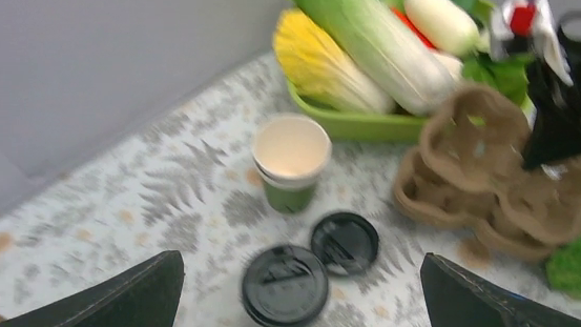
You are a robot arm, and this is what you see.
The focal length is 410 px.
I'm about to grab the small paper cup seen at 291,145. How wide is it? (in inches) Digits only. 3.3
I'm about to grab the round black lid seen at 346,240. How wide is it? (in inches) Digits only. 3.5
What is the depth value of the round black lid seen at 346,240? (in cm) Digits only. 54.8
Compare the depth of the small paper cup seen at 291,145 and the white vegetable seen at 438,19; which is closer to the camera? small paper cup
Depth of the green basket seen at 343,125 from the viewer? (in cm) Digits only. 57.2
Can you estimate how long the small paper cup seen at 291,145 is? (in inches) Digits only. 4.7
